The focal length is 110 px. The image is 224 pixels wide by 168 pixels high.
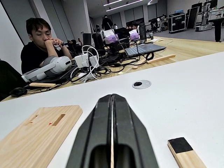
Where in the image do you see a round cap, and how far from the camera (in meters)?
(141, 84), 0.326 meters

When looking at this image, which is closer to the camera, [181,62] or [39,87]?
[181,62]

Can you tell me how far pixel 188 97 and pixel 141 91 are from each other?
0.353 ft

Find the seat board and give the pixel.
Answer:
(35, 133)

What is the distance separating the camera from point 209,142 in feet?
0.477

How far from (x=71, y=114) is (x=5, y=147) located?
133 millimetres

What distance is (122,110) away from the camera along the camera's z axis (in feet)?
0.238

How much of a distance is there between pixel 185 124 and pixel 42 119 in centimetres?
29.5

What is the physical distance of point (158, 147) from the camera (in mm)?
157

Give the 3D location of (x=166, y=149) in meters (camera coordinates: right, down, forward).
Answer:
(0.078, 0.085, 0.152)

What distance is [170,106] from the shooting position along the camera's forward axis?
222 millimetres

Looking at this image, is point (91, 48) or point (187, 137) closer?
point (187, 137)

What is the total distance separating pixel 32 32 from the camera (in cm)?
92.7

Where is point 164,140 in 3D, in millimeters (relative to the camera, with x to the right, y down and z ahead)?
(81, 77, 164)

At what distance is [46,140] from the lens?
187 mm

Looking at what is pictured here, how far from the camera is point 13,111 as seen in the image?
1.250 ft

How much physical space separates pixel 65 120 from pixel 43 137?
48 mm

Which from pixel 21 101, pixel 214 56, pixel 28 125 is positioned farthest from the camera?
pixel 21 101

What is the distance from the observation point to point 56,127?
213 millimetres
